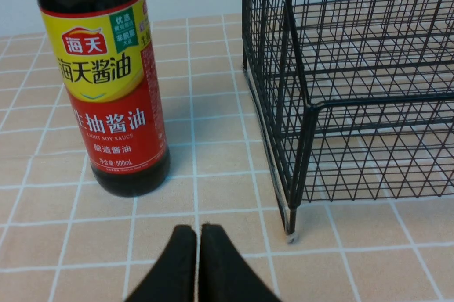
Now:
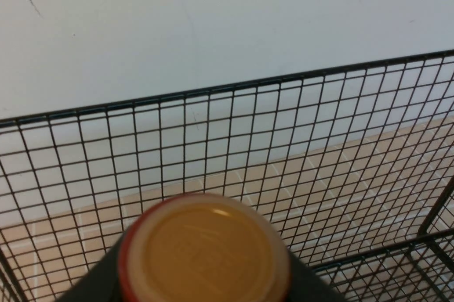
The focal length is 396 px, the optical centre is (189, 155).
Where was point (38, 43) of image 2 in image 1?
out of view
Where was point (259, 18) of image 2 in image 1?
out of view
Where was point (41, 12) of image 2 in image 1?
out of view
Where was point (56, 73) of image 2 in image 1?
out of view
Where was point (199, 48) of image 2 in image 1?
out of view
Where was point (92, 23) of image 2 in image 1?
out of view
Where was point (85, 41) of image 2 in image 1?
out of view
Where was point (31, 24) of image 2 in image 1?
out of view
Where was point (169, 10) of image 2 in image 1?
out of view
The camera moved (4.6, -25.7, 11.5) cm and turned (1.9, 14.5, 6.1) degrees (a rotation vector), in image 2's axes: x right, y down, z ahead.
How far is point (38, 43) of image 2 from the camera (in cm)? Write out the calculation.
Match in image 1: out of view, so can't triangulate
Estimated depth ≈ 32.1 cm
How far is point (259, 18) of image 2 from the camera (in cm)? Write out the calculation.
Match in image 1: out of view, so can't triangulate
Estimated depth ≈ 38.0 cm
